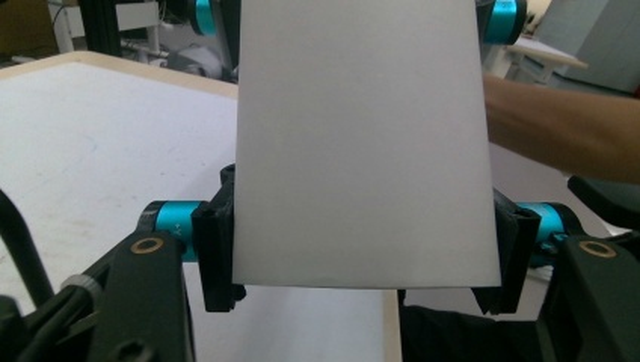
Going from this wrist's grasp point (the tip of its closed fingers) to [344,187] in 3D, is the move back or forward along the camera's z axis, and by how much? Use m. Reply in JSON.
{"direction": "back", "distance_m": 0.042}

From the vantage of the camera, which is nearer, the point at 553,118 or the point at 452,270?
the point at 452,270

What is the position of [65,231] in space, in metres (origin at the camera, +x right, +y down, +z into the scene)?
(-0.191, 0.038, 0.243)

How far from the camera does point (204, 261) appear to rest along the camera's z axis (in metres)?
0.075

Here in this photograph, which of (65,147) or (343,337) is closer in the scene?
(343,337)

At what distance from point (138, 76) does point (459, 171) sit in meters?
0.575

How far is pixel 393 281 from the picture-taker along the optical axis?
0.225ft

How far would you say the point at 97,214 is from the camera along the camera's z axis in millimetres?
263

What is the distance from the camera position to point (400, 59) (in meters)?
0.075

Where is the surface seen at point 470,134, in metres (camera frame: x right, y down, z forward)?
(0.034, -0.010, 0.074)

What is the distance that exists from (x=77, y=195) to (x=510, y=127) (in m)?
0.373

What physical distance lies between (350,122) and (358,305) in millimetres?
200

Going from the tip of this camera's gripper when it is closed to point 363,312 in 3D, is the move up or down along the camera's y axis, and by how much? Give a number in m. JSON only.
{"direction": "down", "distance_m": 0.088}

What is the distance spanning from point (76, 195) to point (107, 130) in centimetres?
12.2

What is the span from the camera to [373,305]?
244mm

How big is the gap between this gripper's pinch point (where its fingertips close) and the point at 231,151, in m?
0.296

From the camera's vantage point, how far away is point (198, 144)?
384 millimetres

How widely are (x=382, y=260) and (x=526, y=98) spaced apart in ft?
0.886

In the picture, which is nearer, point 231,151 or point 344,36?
point 344,36

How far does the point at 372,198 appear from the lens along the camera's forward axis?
71mm

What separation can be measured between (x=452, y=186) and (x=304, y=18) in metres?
0.051

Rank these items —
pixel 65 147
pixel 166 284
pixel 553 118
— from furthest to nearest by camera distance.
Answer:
pixel 65 147 > pixel 553 118 > pixel 166 284

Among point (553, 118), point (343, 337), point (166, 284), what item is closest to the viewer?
point (166, 284)

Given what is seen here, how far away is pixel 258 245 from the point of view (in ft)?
0.234

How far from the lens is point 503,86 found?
0.274 metres

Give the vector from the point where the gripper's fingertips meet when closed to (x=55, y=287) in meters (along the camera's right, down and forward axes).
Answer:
(-0.178, 0.060, 0.093)

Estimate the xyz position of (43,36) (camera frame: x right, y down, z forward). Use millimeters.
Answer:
(-1747, -908, 2050)
